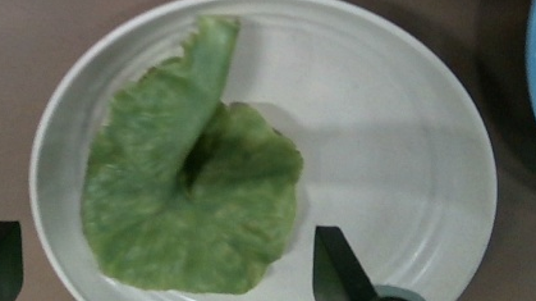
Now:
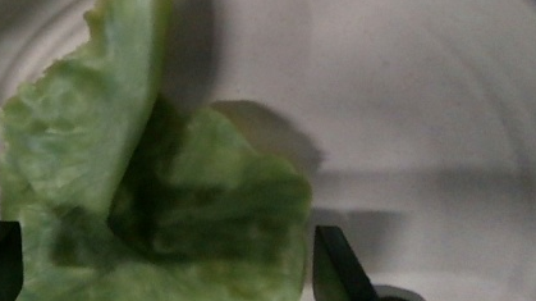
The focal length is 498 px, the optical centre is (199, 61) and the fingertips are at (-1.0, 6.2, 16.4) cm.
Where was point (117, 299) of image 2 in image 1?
[160, 234]
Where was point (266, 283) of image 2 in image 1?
[267, 224]
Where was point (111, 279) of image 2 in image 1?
[159, 219]
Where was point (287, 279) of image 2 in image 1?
[281, 221]
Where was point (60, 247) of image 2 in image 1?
[131, 194]
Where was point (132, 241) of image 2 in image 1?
[182, 190]
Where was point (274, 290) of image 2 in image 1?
[272, 228]
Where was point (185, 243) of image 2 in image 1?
[218, 194]
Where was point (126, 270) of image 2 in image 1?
[171, 213]
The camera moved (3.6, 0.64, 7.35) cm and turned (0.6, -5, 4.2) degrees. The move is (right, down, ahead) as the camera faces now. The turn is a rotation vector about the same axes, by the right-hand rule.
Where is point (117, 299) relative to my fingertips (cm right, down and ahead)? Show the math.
Same point in image 1: (160, 234)
Lens distortion: small
With the camera's turn undone = (160, 234) rotated by (-0.6, 5, -4.2) degrees = (216, 240)
Shift in x = 216 - 117 = 99 px
Pixels from centre = 216 - 199 = 17 px
Depth = (focal length × move right - pixels from centre × move ahead) / shift = (498 × 3.6 - 17 × 7.35) / 99 = (1792.8 - 124.95) / 99 = 1667.85 / 99 = 16.8 cm
Right of the camera = (x - centre x) × depth / focal length = (117 - 199) × 16.8 / 498 = -2.8 cm
Down from the camera = (y - centre y) × depth / focal length = (299 - 61) × 16.8 / 498 = 8.0 cm
From the fingertips = (right, down, depth) - fingertips = (-2.8, 8.0, 16.8) - (-1.0, 6.2, 16.4) = (-1.8, 1.8, 0.4) cm
If I closed now, would that point be between the fingertips? no
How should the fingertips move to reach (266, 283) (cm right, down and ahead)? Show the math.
Same point in image 1: (267, 224)
Lens distortion: small
With the camera's turn undone = (267, 224) rotated by (-0.6, 5, -4.2) degrees = (324, 225)
Shift in x = 324 - 266 = 58 px
Pixels from centre = 324 - 199 = 125 px
Depth = (focal length × move right - pixels from centre × move ahead) / shift = (498 × 3.6 - 125 × 7.35) / 58 = (1792.8 - 918.75) / 58 = 874.05 / 58 = 15.1 cm
Right of the camera = (x - centre x) × depth / focal length = (266 - 199) × 15.1 / 498 = 2.0 cm
Down from the camera = (y - centre y) × depth / focal length = (283 - 61) × 15.1 / 498 = 6.7 cm
From the fingertips = (right, down, depth) - fingertips = (2.0, 6.7, 15.1) - (-1.0, 6.2, 16.4) = (3.0, 0.5, -1.3) cm
If I closed now, would that point be between the fingertips? maybe
